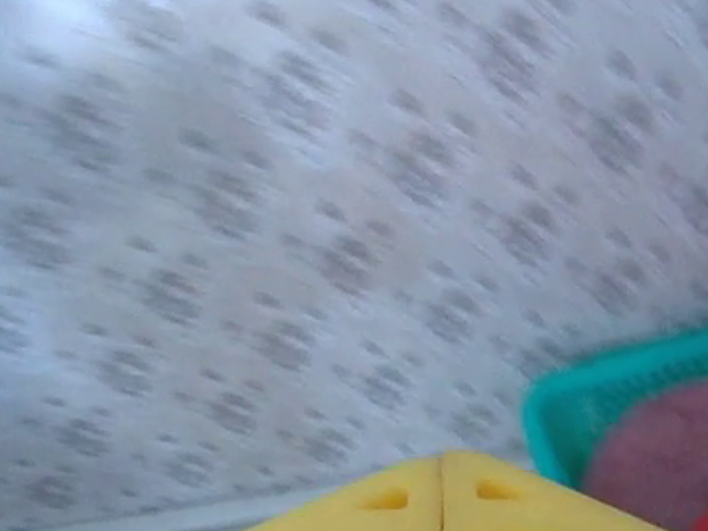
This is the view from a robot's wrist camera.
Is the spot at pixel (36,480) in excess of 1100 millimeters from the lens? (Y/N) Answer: N
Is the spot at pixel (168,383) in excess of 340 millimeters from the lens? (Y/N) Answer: Y
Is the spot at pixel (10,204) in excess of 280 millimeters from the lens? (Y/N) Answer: Y
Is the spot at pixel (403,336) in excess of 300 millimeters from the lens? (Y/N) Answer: Y
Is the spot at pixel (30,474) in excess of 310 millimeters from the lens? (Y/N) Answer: Y
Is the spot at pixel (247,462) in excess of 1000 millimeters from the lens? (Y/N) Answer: N
